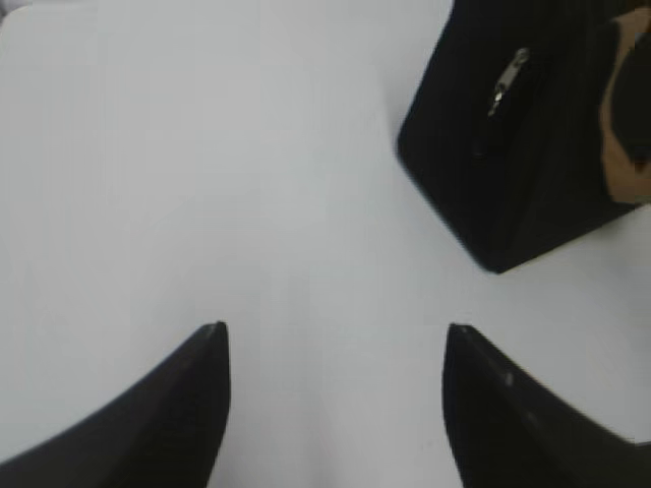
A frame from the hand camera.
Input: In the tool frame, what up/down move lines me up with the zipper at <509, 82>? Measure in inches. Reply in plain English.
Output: The up/down move of the end effector in its own frame that lines it up with the zipper at <509, 82> is 2.0 inches up.
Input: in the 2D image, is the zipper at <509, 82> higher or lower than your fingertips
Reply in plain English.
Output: In the 2D image, the zipper at <509, 82> appears higher than the fingertips.
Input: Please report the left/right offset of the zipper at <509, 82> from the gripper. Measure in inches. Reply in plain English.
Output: Compared with the fingertips, the zipper at <509, 82> sits off to the side by 4.1 inches to the right.
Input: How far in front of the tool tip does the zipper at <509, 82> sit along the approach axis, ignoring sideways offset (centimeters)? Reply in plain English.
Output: Depth-wise, along the approach, the zipper at <509, 82> lies in front of the fingers by 20.8 centimeters.
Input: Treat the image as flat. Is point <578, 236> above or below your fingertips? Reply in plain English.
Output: In the image, point <578, 236> is above the fingertips.
